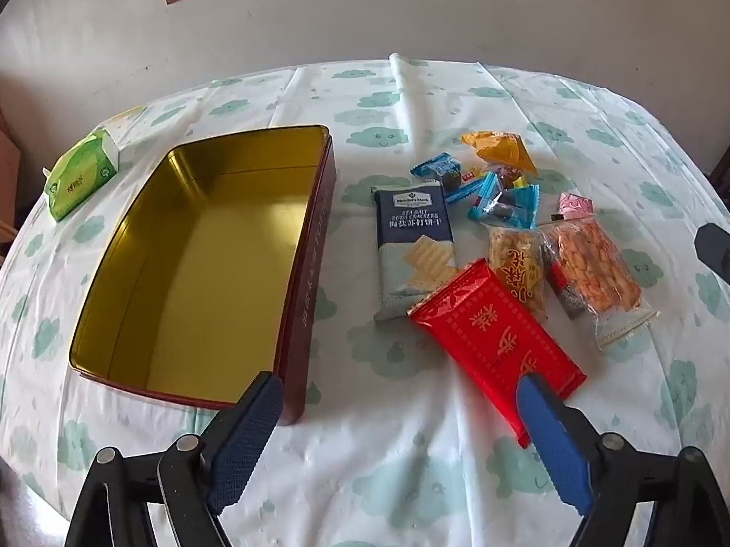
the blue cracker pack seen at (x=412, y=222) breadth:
2 in
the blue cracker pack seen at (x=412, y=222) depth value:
9 in
